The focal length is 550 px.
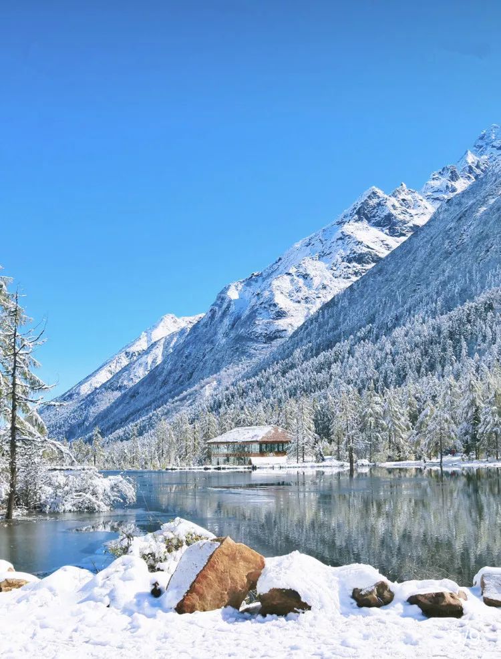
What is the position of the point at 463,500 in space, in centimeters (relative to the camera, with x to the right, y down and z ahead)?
(1410, 1130, 3628)

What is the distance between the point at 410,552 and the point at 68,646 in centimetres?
1490

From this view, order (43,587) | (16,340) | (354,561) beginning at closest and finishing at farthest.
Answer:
(43,587), (354,561), (16,340)

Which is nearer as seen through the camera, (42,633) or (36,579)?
(42,633)

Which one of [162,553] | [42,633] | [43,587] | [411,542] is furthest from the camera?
[411,542]

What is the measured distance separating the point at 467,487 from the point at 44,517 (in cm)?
3365

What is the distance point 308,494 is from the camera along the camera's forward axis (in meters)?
44.2

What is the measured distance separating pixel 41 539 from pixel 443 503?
2445cm

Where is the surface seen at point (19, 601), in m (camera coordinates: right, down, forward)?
(-4.55, 5.35, 10.80)

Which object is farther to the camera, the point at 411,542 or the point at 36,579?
the point at 411,542

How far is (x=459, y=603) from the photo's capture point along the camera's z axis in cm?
956

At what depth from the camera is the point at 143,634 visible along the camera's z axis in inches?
355

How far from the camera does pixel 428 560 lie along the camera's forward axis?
18.8 m

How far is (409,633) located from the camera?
867 cm

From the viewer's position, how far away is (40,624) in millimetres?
9539

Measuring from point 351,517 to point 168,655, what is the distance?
23394 mm

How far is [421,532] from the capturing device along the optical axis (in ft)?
80.3

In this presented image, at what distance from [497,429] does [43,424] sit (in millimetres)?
63971

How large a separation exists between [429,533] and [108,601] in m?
17.7

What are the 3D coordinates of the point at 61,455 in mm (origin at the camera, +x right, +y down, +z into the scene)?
(-9665, 6466, 28125)

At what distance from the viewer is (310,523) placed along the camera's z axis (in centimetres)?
2788

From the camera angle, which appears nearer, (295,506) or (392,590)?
(392,590)

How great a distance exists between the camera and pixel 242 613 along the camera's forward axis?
10.1 metres
